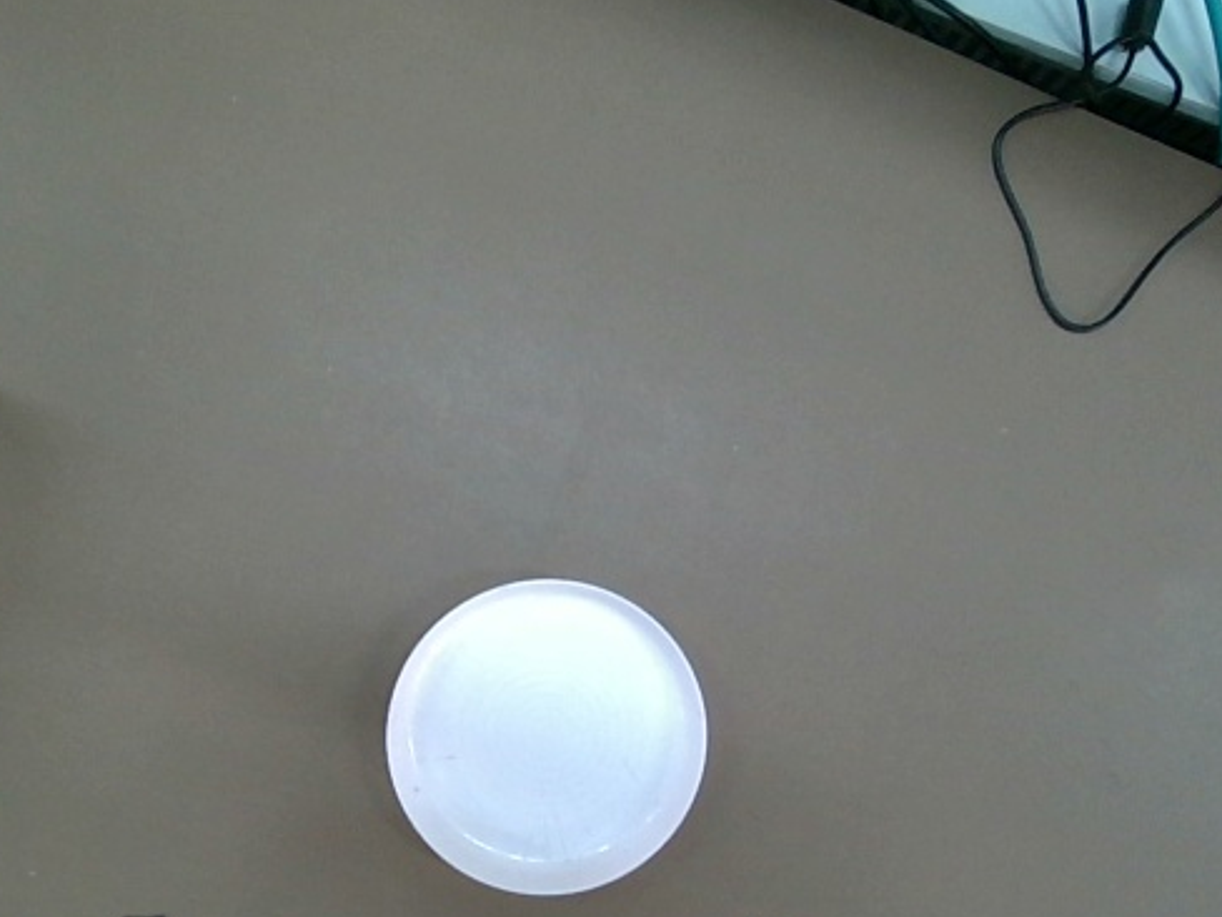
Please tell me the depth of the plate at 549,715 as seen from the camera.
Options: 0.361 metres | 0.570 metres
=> 0.570 metres
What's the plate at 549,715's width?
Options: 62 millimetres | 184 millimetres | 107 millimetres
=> 184 millimetres
